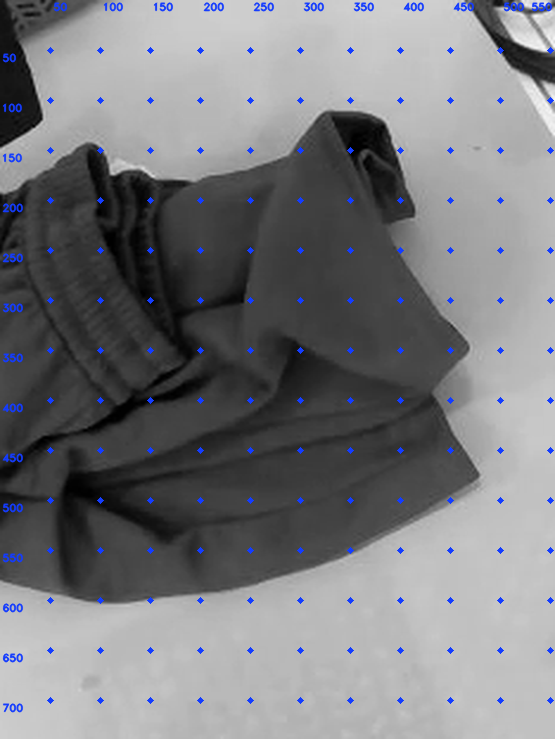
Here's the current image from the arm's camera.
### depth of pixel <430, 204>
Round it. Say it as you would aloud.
Fifty-four centimetres

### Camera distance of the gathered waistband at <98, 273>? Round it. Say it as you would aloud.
Forty-seven centimetres

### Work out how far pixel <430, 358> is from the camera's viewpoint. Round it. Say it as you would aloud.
Forty-four centimetres

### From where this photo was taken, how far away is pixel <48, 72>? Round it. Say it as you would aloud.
Sixty-five centimetres

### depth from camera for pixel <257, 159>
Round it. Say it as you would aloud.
Fifty-eight centimetres

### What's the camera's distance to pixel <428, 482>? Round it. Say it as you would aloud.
Forty-seven centimetres

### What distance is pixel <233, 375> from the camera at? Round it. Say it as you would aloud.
Forty-seven centimetres

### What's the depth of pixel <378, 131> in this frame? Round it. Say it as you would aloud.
Fifty-one centimetres

